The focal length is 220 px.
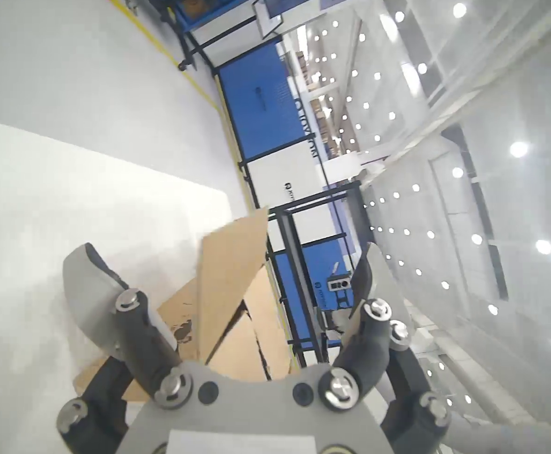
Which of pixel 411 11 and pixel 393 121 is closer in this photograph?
pixel 411 11

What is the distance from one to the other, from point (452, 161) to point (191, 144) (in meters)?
4.585

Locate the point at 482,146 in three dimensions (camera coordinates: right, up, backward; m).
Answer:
(3.336, 1.294, -3.659)

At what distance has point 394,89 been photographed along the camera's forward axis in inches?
168.40

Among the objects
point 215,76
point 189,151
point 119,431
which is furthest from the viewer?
point 215,76

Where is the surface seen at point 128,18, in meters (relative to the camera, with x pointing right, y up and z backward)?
(-1.141, 1.641, -1.580)

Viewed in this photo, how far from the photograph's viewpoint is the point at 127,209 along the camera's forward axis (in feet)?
1.135

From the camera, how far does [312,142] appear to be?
3.131m

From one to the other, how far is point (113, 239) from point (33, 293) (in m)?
0.125

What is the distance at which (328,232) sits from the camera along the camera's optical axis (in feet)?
10.336

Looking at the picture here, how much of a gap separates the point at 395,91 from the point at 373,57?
2.760 feet

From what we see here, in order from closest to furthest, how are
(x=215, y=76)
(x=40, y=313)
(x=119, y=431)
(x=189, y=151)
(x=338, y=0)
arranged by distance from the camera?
(x=119, y=431) < (x=40, y=313) < (x=189, y=151) < (x=338, y=0) < (x=215, y=76)

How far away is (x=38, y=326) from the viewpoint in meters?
0.187

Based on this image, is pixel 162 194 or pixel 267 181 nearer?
pixel 162 194

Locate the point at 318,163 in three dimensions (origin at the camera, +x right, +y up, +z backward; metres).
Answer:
(0.587, 0.867, -3.125)

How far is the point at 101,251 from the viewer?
281 mm

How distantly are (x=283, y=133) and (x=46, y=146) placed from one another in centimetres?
322.3

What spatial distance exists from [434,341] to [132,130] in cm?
600.8

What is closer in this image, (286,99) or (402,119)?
(286,99)

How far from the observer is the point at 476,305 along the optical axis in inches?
166.42

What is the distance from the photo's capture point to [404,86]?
4.058 meters

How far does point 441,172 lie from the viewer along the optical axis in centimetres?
449.8

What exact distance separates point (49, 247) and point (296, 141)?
323.0cm
